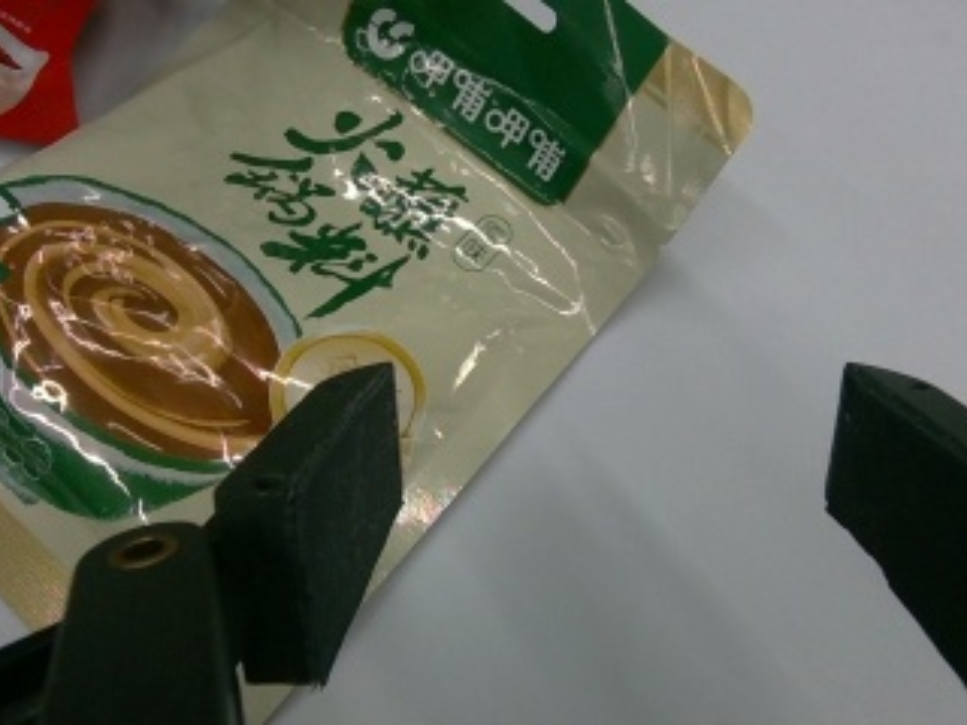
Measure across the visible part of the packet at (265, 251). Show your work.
Physical size ≈ 10.9 cm
Edges: (106, 115), (494, 447)
Size in the image = √((494 − 106)² + (447 − 115)²) = 511 px
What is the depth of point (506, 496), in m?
0.134
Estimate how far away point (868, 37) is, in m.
0.266
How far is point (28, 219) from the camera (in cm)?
11.7
